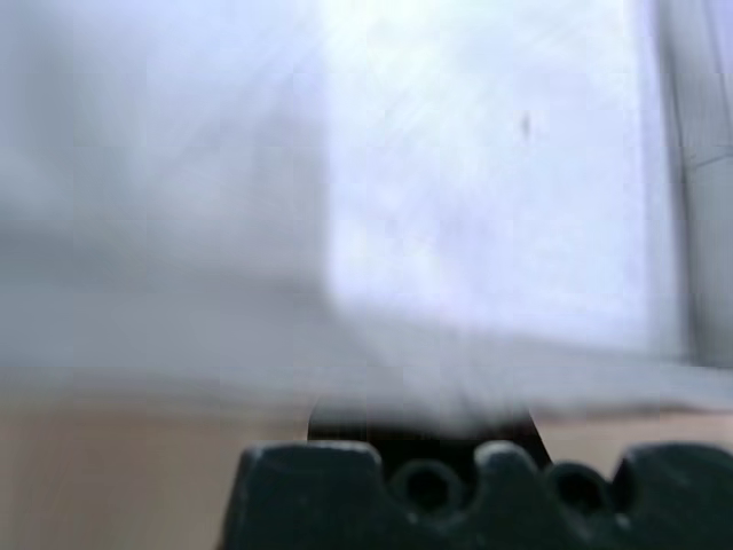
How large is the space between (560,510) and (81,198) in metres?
0.110

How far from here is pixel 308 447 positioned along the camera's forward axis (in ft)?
0.183

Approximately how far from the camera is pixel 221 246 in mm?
109

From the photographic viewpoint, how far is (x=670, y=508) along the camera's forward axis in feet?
0.169

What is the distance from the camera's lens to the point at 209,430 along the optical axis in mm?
97

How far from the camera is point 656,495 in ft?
0.172

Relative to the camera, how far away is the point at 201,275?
4.28 inches

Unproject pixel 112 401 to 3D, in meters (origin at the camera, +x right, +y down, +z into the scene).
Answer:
(-0.055, 0.029, 0.100)

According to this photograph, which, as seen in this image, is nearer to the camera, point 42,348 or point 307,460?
point 307,460

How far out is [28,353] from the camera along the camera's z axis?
100mm

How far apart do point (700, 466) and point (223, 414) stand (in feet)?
0.276

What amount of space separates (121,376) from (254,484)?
6.3 cm

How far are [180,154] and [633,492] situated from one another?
0.352 ft

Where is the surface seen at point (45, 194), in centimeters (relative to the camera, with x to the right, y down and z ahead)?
(-7.1, -1.7, 10.0)

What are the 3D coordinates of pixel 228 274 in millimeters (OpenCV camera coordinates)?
(-32, 1, 110)

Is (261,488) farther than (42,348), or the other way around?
(42,348)

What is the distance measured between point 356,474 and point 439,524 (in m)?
0.010

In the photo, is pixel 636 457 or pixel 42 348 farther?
pixel 42 348

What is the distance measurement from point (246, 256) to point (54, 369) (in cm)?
5.0

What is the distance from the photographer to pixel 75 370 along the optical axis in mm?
102

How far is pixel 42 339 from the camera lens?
0.101m
